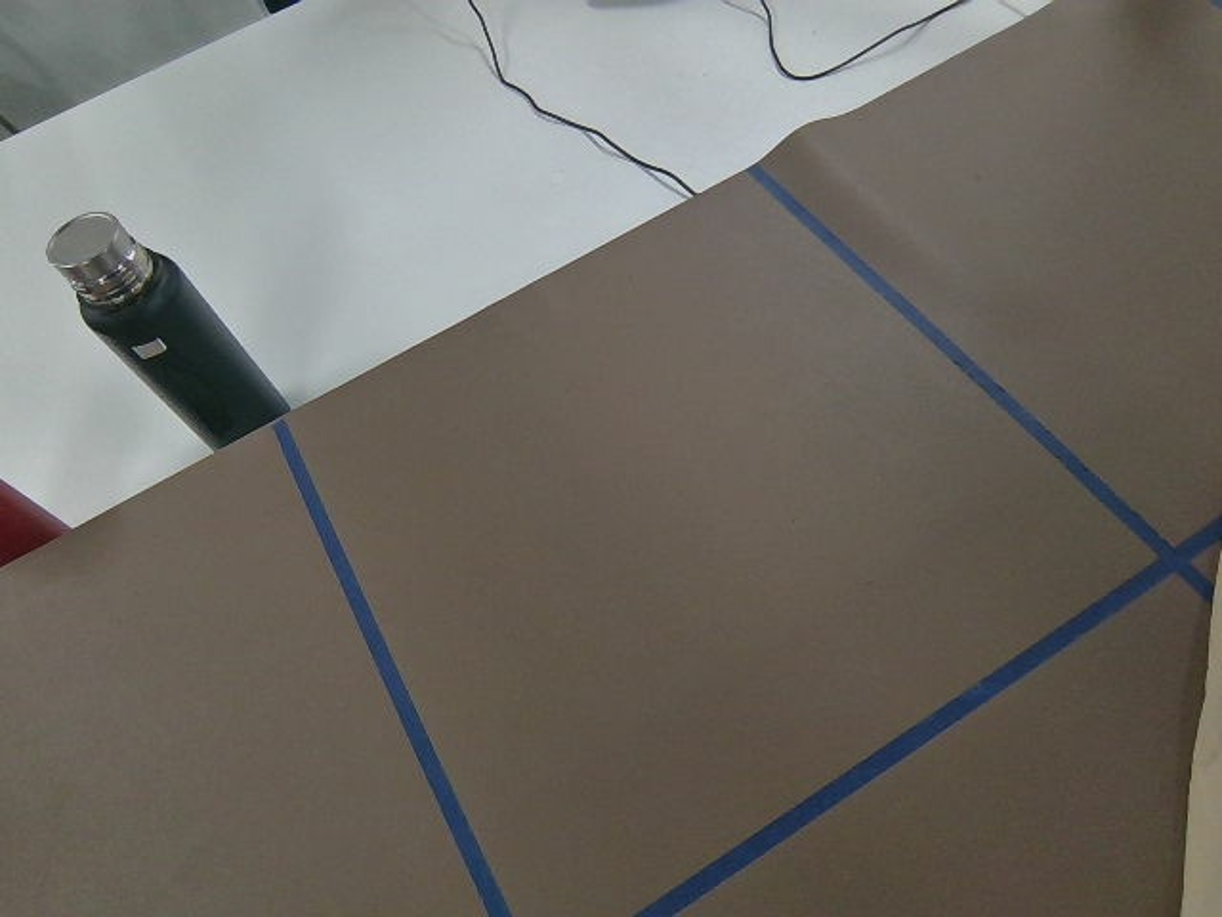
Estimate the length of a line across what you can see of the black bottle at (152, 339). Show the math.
Physical size ~ 6.6 cm
Edge pixels: (127, 364), (198, 294)
Size in pixels = sqrt((198 - 127)**2 + (364 - 294)**2) = 100 px
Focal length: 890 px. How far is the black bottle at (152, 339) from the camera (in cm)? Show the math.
Distance from the camera = focal length * physical size / size in pixels = 890 * 6.6 / 100 = 58.7 cm
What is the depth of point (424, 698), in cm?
50.6
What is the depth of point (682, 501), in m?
0.545
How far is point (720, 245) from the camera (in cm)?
64.8
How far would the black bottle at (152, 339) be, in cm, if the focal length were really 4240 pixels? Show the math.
Distance from the camera = focal length * physical size / size in pixels = 4240 * 6.6 / 100 = 279.8 cm
